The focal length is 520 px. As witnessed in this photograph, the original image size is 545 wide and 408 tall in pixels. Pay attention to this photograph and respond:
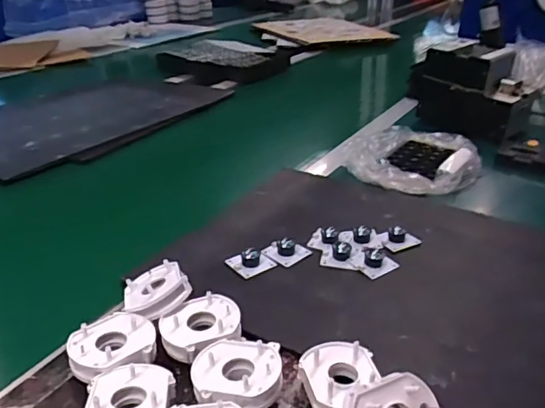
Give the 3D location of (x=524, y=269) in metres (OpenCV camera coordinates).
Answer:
(0.281, 0.073, 0.584)

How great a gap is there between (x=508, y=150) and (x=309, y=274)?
0.516 metres

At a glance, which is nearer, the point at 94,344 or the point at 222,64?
the point at 94,344

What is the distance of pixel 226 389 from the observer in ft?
1.308

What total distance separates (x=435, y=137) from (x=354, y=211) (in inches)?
13.22

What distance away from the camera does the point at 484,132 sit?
0.997m

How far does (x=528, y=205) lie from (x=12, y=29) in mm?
2144

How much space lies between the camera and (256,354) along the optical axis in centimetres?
43.1

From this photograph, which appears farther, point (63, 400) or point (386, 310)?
point (386, 310)

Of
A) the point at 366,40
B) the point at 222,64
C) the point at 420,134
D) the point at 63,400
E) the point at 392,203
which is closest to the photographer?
the point at 63,400

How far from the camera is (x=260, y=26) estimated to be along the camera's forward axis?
2003 mm

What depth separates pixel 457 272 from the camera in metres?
0.588

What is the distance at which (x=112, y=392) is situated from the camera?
0.392 meters

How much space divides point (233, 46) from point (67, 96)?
0.483m

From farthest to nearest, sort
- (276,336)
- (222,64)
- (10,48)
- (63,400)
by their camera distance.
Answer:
1. (10,48)
2. (222,64)
3. (276,336)
4. (63,400)

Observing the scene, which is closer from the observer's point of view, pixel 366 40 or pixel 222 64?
pixel 222 64

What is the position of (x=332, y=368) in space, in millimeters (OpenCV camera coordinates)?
(49, 135, 430)

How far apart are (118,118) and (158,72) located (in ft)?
1.332

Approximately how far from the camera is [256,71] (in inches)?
55.89

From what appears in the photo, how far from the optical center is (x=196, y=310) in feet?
1.581

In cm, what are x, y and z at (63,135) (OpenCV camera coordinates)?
(-37.9, -12.5, 95.2)

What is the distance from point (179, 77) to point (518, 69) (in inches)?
34.84

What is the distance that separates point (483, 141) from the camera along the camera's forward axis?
100.2cm
